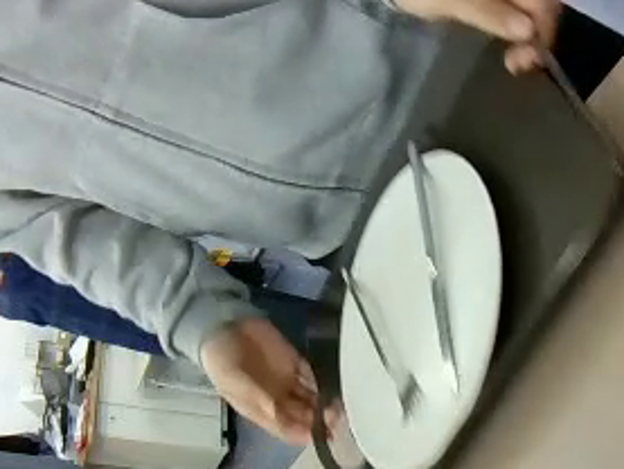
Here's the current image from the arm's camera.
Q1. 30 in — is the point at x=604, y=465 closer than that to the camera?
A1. Yes.

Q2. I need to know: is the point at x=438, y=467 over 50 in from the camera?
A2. No.

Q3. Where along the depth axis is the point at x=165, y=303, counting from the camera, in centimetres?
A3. Roughly 79.0 cm.

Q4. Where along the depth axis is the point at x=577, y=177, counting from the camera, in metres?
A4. It's roughly 0.474 m from the lens.

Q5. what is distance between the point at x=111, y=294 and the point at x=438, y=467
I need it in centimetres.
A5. Around 38.3 cm, point to point.

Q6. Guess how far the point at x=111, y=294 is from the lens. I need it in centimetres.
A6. I'd estimate 80.7 cm.

